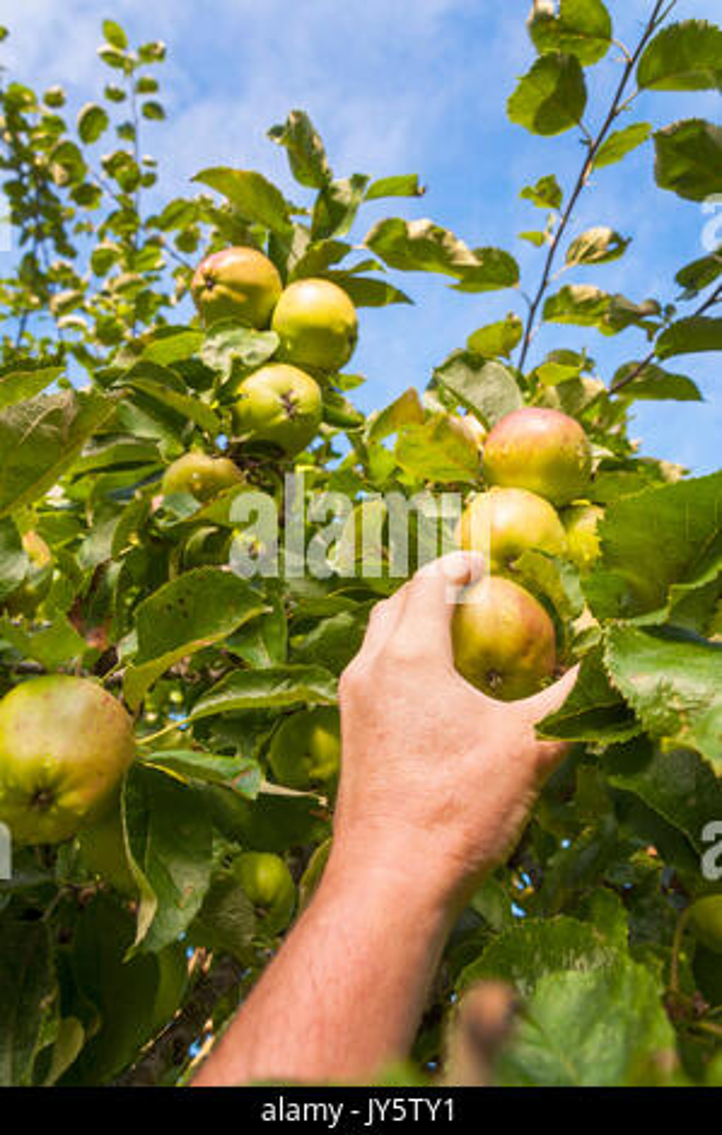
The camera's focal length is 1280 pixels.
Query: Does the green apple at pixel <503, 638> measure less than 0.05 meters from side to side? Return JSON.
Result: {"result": false}
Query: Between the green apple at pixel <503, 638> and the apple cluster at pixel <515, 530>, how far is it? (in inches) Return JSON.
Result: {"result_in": 3.9}
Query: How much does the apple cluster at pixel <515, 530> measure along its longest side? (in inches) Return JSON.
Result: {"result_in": 6.9}
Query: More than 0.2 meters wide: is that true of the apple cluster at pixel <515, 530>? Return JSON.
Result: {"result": false}
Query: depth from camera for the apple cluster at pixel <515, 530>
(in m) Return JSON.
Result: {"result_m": 0.762}
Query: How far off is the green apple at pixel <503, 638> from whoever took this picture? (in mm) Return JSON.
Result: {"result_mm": 684}
